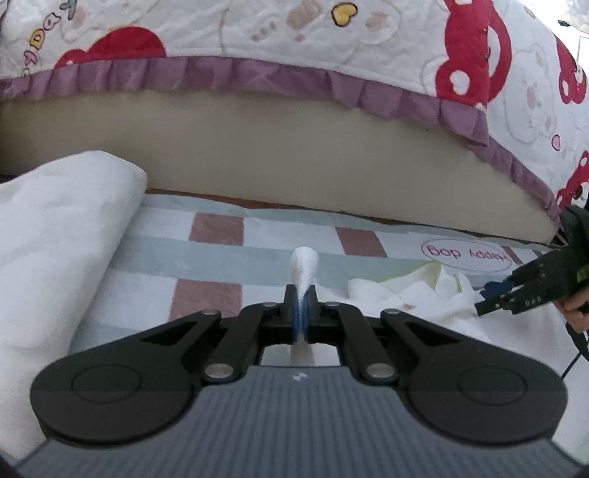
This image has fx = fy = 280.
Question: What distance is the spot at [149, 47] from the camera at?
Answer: It's 26.6 centimeters away.

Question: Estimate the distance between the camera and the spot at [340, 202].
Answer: The camera is 44.9 centimeters from the spot at [340, 202].

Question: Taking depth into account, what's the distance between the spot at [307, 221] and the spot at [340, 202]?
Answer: approx 7.3 centimeters

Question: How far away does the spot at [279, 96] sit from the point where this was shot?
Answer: 34.0 centimeters from the camera.

